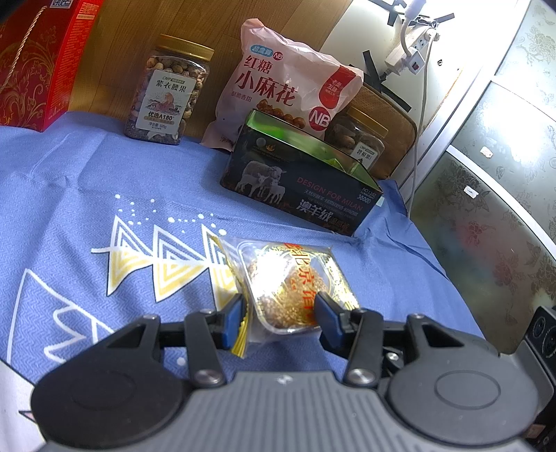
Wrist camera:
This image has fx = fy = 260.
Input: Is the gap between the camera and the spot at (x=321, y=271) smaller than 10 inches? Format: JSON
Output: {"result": true}
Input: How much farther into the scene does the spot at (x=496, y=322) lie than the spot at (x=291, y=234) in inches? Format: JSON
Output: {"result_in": 5.7}
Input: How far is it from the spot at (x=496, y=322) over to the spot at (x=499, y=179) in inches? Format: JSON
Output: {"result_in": 13.7}
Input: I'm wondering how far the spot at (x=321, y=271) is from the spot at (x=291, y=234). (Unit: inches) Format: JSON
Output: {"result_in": 4.6}
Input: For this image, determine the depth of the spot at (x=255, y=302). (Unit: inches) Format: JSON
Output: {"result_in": 5.6}
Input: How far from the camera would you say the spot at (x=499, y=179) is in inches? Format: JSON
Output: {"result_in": 18.1}
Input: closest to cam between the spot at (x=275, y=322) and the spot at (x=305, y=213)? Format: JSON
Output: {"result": "spot at (x=275, y=322)"}
